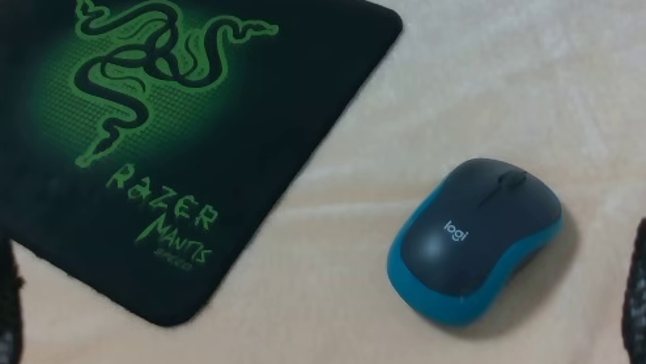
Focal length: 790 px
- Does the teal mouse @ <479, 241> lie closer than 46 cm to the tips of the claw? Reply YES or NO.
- YES.
